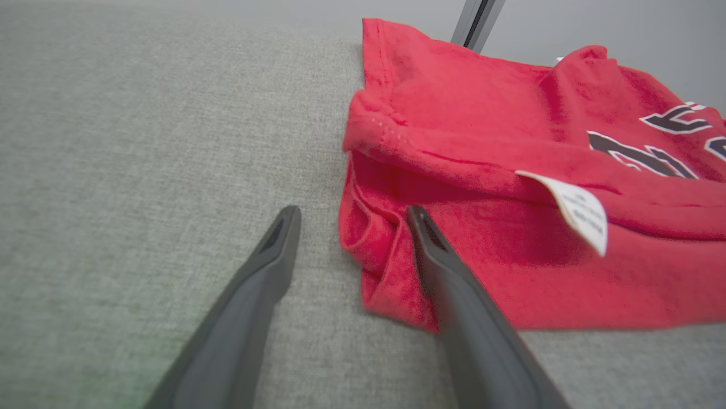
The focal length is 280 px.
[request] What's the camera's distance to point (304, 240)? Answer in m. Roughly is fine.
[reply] Roughly 0.09 meters.
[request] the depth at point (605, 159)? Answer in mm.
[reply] About 115 millimeters from the camera.
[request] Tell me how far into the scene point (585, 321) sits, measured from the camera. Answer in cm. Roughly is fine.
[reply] 9 centimeters, roughly.
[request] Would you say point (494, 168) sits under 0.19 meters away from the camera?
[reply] Yes.
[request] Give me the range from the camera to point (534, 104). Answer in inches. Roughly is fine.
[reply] Point (534, 104) sits about 7 inches away.
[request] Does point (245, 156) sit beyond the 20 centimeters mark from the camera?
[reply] No.
